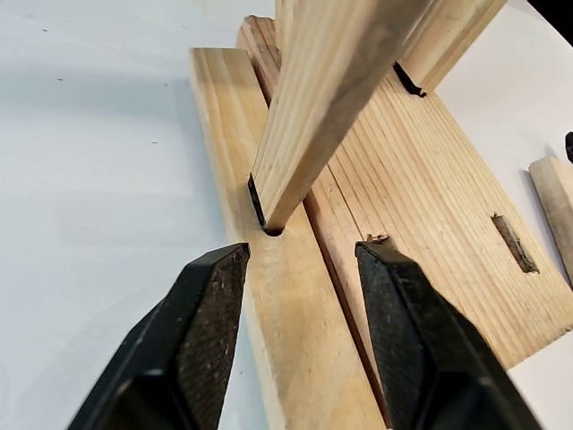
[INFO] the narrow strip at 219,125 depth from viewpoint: 5.2 inches
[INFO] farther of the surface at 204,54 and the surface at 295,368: the surface at 204,54
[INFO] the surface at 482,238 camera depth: 5.9 inches
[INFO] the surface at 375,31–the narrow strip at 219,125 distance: 3.9 inches
